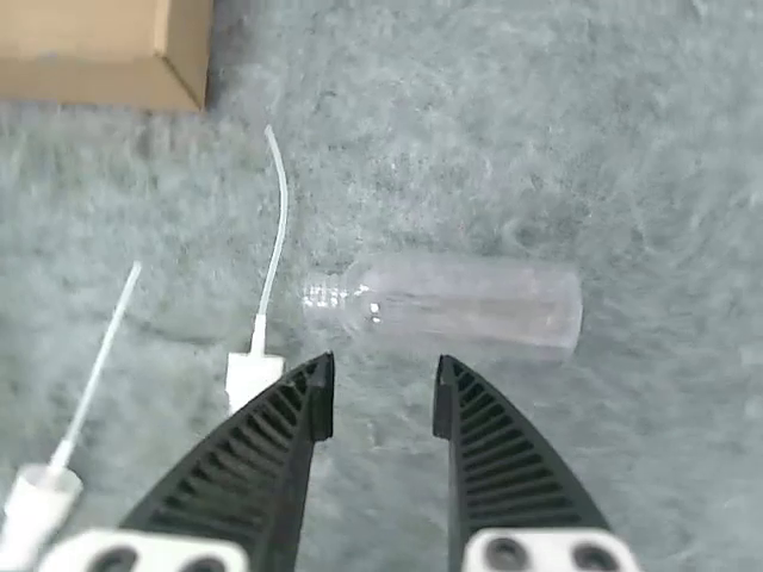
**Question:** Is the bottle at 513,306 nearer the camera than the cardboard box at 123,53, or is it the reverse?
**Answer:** the cardboard box

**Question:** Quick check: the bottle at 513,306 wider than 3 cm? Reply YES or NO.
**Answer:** YES

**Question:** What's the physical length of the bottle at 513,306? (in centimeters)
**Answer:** 13.3 cm

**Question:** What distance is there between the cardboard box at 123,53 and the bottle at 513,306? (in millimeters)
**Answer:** 197 mm

